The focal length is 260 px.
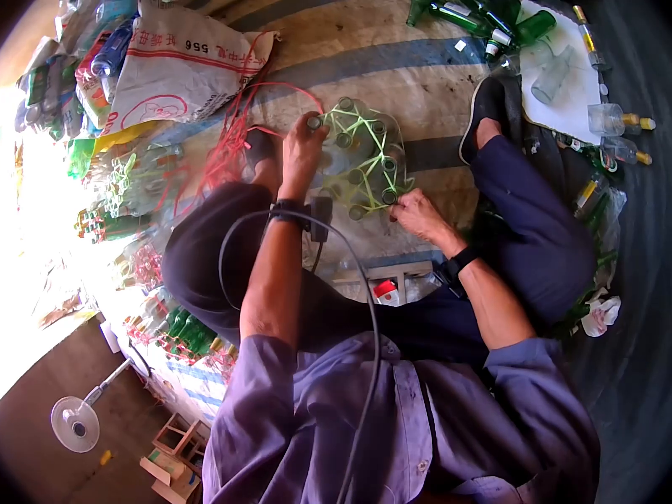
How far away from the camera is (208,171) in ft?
2.39

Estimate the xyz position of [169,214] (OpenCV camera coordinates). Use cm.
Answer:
(-65.0, -14.6, 85.0)

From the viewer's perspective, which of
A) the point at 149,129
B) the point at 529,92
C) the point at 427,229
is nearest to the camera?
the point at 427,229

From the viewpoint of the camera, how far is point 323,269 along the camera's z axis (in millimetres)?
798

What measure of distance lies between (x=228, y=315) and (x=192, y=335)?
642 mm

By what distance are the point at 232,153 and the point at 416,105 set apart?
21.45 inches

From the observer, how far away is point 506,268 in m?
0.35

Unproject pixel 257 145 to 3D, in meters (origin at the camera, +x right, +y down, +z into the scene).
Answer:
(-0.228, -0.307, 0.678)

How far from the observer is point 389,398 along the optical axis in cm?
24.5

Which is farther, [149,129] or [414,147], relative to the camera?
[149,129]

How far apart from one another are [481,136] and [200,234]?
24.67 inches

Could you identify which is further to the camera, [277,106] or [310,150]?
[277,106]

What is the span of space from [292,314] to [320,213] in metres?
0.15

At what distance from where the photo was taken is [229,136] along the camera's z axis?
69.3 cm

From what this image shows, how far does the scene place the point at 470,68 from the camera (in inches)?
19.84

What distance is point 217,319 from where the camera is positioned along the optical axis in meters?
0.35

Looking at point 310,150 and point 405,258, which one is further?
point 405,258

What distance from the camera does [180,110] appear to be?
53.1cm

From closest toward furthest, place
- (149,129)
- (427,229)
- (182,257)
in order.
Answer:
(182,257), (427,229), (149,129)

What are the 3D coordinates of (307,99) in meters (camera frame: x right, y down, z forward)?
(-0.081, -0.426, 0.631)

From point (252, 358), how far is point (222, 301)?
0.11 metres

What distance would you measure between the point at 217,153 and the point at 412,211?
630mm

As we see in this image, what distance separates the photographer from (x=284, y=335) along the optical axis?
1.032 feet
